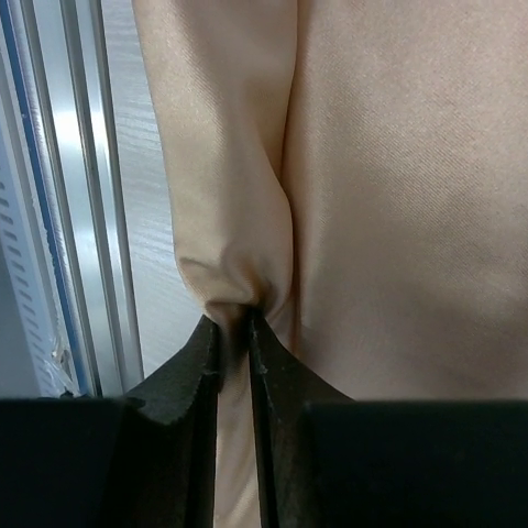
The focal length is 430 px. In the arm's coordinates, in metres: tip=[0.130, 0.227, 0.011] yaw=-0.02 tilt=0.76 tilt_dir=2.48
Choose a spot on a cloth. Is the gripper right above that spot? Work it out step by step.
Cloth: pixel (381, 162)
Going straight down, the gripper lands at: (247, 318)
Offset right in the picture ~ 0.041 m
Offset up in the picture ~ 0.060 m
Picture right, in the arm's axes = (cos(yaw), sin(yaw)) = (cos(-0.02), sin(-0.02)) = (1.000, -0.020)
Picture up, in the arm's axes = (-sin(yaw), cos(yaw)) = (0.020, 1.000)
Move = offset right * picture right + offset up * picture up = 0.041 * (1.000, -0.020) + 0.060 * (0.020, 1.000) = (0.042, 0.059) m
New position = tip + move = (0.130, 0.227) + (0.042, 0.059) = (0.172, 0.286) m
Length of the move = sqrt(0.042**2 + 0.059**2) = 0.072 m
Lined up (within 0.02 m)? 0.072 >= 0.02, so no
